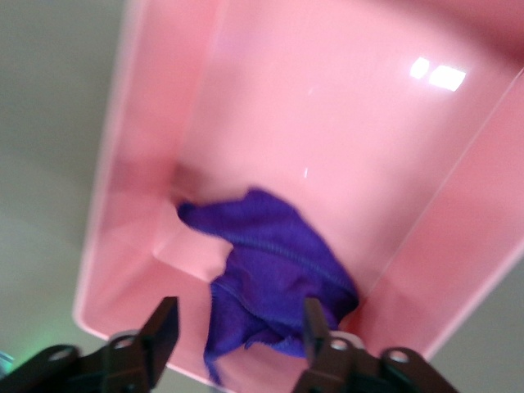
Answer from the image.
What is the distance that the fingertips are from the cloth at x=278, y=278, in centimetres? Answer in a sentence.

The distance from the fingertips to the cloth at x=278, y=278 is 11.4cm.

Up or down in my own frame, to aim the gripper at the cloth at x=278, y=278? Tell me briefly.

It's down in the gripper's frame.

